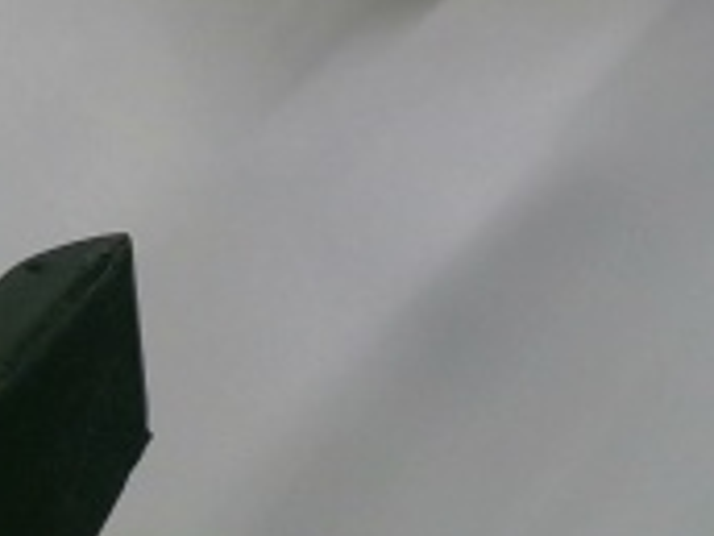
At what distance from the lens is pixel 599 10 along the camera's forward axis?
26.5cm

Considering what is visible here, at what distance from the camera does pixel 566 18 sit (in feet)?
0.874

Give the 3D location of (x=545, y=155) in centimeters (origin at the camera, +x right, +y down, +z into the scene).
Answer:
(5.2, -3.1, 24.6)

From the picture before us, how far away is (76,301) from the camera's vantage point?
0.085m

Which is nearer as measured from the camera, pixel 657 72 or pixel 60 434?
pixel 60 434

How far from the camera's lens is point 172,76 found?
290 millimetres

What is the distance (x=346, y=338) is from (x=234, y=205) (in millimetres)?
56

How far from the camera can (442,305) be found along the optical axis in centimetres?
23.3

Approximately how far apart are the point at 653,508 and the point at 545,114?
112mm

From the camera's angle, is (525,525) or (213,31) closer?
(525,525)

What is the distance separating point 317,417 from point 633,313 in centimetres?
8.2

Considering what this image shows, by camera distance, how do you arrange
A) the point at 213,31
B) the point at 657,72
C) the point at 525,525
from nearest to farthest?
1. the point at 525,525
2. the point at 657,72
3. the point at 213,31

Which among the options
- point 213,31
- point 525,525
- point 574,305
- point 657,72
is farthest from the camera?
point 213,31

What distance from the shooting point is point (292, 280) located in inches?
9.68

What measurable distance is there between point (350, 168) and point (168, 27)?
0.091 meters

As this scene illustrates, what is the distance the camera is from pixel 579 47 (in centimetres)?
26.0

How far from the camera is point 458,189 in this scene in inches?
9.74

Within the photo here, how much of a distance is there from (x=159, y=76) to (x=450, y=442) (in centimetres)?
15.4

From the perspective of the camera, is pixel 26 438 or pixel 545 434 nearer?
pixel 26 438

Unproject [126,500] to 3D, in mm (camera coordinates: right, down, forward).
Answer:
(-57, 57, 228)

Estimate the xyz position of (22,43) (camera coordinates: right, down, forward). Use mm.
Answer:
(-115, -77, 312)

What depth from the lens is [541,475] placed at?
8.18 inches

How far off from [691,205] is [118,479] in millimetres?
180
